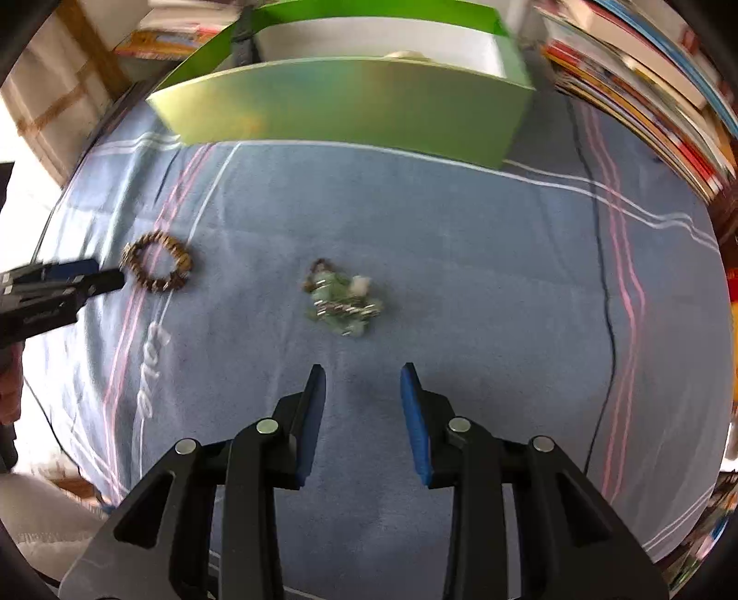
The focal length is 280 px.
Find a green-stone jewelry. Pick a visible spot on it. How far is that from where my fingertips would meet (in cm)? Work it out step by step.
Where the fingertips would meet: pixel (367, 378), depth ≈ 12.9 cm
Green-stone jewelry: pixel (342, 299), depth ≈ 14.1 cm
Ahead = object depth - fingertip depth = 14.1 - 12.9 = 1.2 cm
Right of the fingertips ≈ -1.2 cm
Down from the fingertips ≈ -3.7 cm
Total distance = sqrt(ahead^2 + right^2 + down^2) = sqrt(1.2^2 + (-1.2)^2 + (-3.7)^2) = 4.1 cm
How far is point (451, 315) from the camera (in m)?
0.144
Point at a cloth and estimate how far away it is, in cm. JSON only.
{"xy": [461, 258], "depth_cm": 15.2}
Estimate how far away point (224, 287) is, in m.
0.159
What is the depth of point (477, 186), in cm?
16.5
